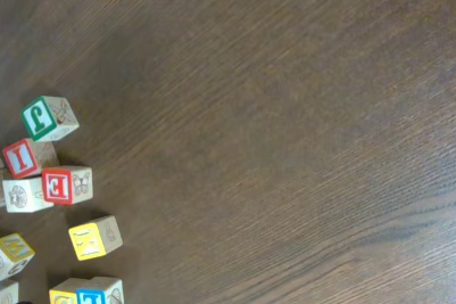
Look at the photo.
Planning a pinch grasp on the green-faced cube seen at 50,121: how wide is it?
4.1cm.
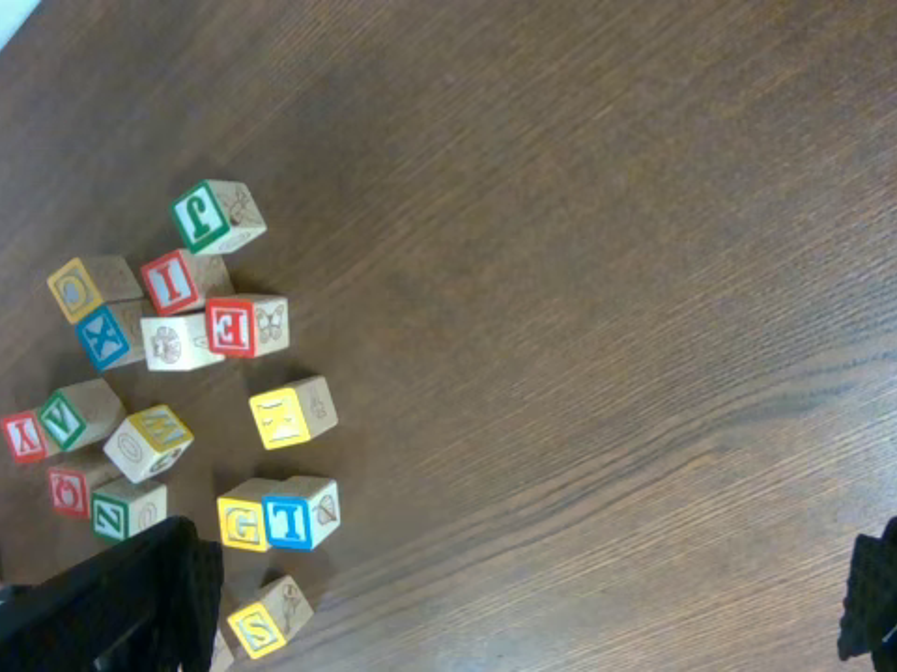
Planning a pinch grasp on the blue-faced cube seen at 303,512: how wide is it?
4.1cm.
